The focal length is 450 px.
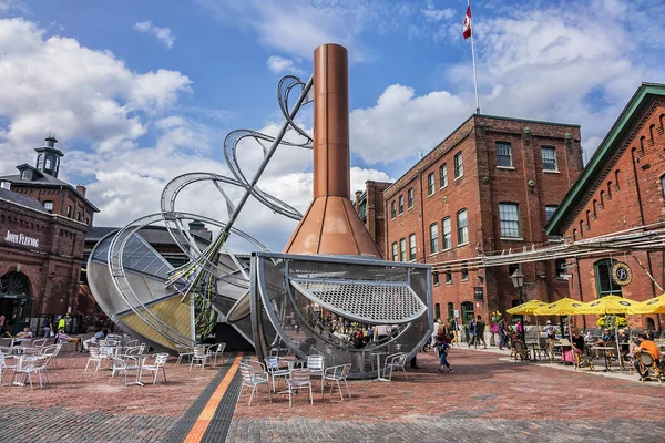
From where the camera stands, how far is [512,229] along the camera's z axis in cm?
2761

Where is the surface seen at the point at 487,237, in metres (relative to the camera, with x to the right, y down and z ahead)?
(9.23, 0.96, 26.64)

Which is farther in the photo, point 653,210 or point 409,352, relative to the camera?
point 653,210

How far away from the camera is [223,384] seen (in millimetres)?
12180

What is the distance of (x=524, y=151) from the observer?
28516 mm

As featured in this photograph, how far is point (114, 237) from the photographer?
21.3 metres

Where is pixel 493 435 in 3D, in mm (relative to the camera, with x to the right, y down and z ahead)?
(2513, 3341, 6949)

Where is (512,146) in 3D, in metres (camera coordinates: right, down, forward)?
(11.57, -4.80, 28.64)

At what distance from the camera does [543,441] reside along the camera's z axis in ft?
21.8

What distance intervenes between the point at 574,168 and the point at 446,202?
8435mm

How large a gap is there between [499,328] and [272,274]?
1556cm

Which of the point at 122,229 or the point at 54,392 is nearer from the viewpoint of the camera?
the point at 54,392

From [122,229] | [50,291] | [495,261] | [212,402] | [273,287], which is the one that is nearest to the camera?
[212,402]

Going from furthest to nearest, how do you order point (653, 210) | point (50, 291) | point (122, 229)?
point (50, 291)
point (122, 229)
point (653, 210)

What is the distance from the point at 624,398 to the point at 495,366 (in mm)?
6412

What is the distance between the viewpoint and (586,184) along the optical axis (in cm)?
2130

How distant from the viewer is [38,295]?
104 ft

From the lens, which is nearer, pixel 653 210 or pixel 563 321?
pixel 653 210

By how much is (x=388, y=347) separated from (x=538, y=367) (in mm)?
5905

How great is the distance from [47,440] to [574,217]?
908 inches

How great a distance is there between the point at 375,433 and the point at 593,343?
1473 cm

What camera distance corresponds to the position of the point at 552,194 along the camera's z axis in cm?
2862

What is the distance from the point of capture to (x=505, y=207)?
2791 cm
